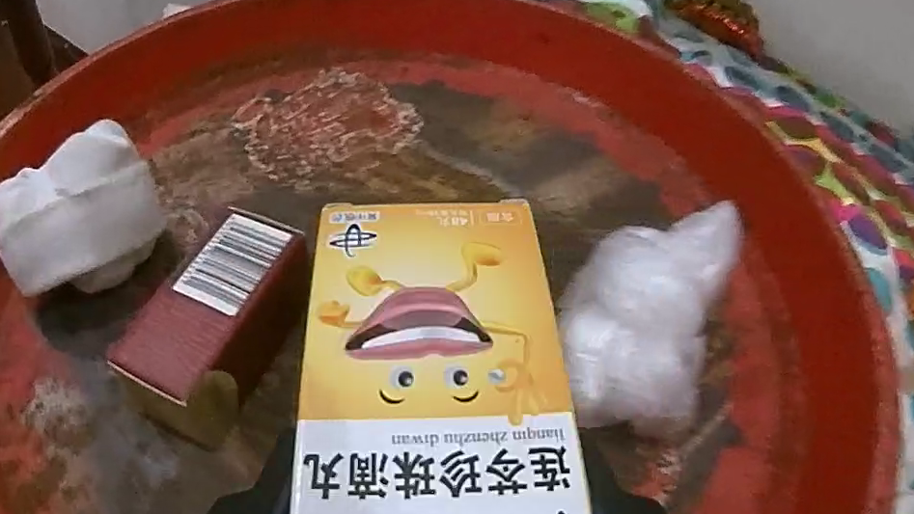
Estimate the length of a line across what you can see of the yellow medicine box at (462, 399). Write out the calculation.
Real size ≈ 4.9 cm
Endpoints: (299, 401), (570, 398)
Size in the image = √((570 - 299)² + (401 - 398)²) = 271 px
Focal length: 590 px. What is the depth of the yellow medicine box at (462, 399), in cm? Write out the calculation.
Distance from the camera = focal length × real size / size in the image = 590 × 4.9 / 271 = 10.7 cm
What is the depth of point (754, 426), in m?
0.166
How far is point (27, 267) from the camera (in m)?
0.150
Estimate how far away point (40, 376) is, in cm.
16.0
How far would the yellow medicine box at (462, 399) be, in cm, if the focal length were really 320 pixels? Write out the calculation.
Distance from the camera = focal length × real size / size in the image = 320 × 4.9 / 271 = 5.8 cm
